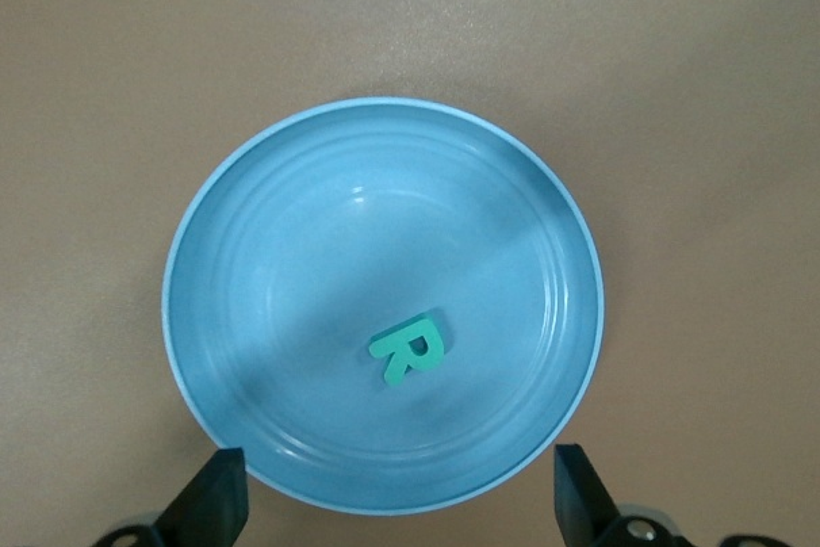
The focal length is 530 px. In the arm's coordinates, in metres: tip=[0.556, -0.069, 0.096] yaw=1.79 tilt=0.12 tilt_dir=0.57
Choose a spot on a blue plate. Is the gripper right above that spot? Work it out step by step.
Blue plate: pixel (383, 303)
Spot straight below the gripper: (403, 345)
Offset right in the image ≈ -0.009 m
Offset up in the image ≈ 0.018 m
Image right, in the arm's axes = (cos(yaw), sin(yaw)) = (cos(1.79), sin(1.79)) = (-0.217, 0.976)
Image up, in the arm's axes = (-sin(yaw), cos(yaw)) = (-0.976, -0.217)
Move = offset right · image right + offset up · image up = -0.009 · (-0.217, 0.976) + 0.018 · (-0.976, -0.217) = (-0.016, -0.013) m
New position = tip + move = (0.556, -0.069) + (-0.016, -0.013) = (0.540, -0.082) m
Length of the move = √((-0.016)² + (-0.013)²) = 0.021 m
Lined up (within 0.02 m)? 0.021 ≥ 0.02, so no
